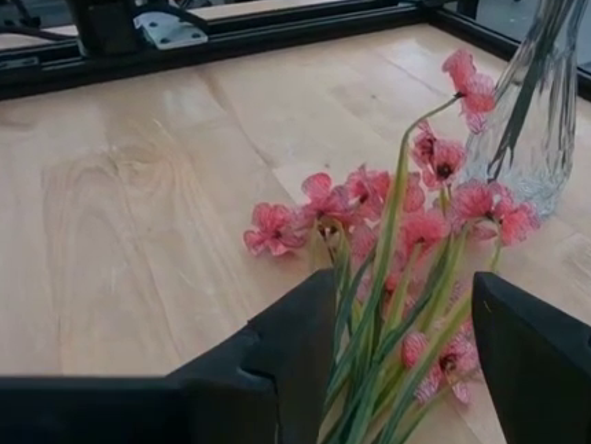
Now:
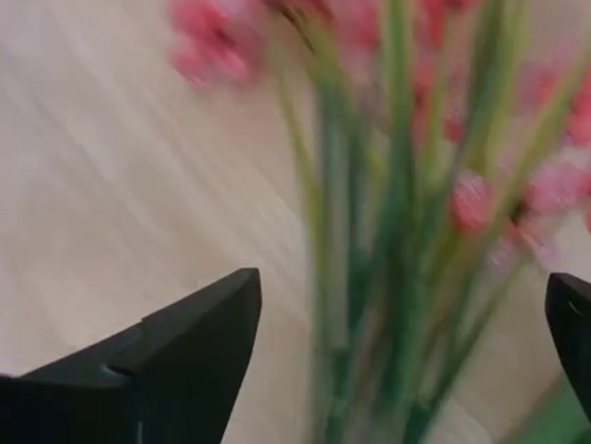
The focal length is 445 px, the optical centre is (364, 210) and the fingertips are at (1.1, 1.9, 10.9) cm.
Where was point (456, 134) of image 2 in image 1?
[411, 310]
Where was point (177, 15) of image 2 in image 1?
[258, 215]
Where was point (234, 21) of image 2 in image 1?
[288, 227]
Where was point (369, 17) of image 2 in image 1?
[370, 242]
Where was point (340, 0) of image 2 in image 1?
[356, 231]
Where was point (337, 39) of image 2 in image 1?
[351, 247]
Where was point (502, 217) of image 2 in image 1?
[433, 358]
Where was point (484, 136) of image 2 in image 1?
[431, 311]
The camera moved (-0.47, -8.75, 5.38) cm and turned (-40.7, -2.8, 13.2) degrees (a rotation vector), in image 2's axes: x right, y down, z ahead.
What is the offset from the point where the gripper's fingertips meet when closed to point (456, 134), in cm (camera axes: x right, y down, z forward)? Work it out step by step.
In image 1: (411, 310)
Lens distortion: small
With the camera's turn undone = (411, 310) rotated by (40.7, 2.8, -13.2) degrees = (424, -44)
Shift in y = -44 - 134 = -178 px
Pixels from centre = -44 - 210 = -254 px
Depth = (focal length * move down - pixels from centre * move ahead) / shift = (445 * (-8.75) - (-254) * 5.38) / (-178) = (-3893.75 - (-1366.52)) / (-178) = -2527.23 / (-178) = 14.2 cm
Right of the camera = (x - centre x) * depth / focal length = (456 - 364) * 14.2 / 445 = 2.9 cm
Down from the camera = (y - centre y) * depth / focal length = (134 - 210) * 14.2 / 445 = -2.4 cm
Offset = (right, down, depth) - fingertips = (2.9, -2.4, 14.2) - (1.1, 1.9, 10.9) = (1.8, -4.3, 3.3) cm
Between the fingers? no
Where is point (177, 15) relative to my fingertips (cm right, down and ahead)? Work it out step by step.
In image 1: (258, 215)
Lens distortion: small
With the camera's turn undone = (258, 215) rotated by (40.7, 2.8, -13.2) degrees = (217, -124)
Shift in y = -124 - 15 = -139 px
Pixels from centre = -124 - 210 = -334 px
Depth = (focal length * move down - pixels from centre * move ahead) / shift = (445 * (-8.75) - (-334) * 5.38) / (-139) = (-3893.75 - (-1796.92)) / (-139) = -2096.83 / (-139) = 15.1 cm
Right of the camera = (x - centre x) * depth / focal length = (177 - 364) * 15.1 / 445 = -6.3 cm
Down from the camera = (y - centre y) * depth / focal length = (15 - 210) * 15.1 / 445 = -6.6 cm
Offset = (right, down, depth) - fingertips = (-6.3, -6.6, 15.1) - (1.1, 1.9, 10.9) = (-7.4, -8.5, 4.2) cm
Between the fingers? no
